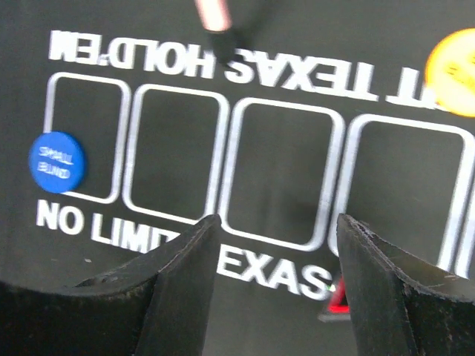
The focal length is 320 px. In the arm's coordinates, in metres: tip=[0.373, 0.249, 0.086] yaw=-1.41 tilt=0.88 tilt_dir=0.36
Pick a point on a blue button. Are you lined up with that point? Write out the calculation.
Blue button: pixel (56, 153)
Where the gripper would land if it went straight down: (301, 226)
Gap right in the picture ≈ -0.191 m
Gap up in the picture ≈ 0.053 m
Picture right, in the arm's axes = (cos(yaw), sin(yaw)) = (cos(-1.41), sin(-1.41)) = (0.160, -0.987)
Picture up, in the arm's axes = (-sin(yaw), cos(yaw)) = (0.987, 0.160)
Move = gap right · picture right + gap up · picture up = -0.191 · (0.160, -0.987) + 0.053 · (0.987, 0.160) = (0.022, 0.197) m
Target = tip + move = (0.373, 0.249) + (0.022, 0.197) = (0.395, 0.446) m
Distance to move = √(0.022² + 0.197²) = 0.198 m
Lined up (within 0.02 m)? 0.198 ≥ 0.02, so no
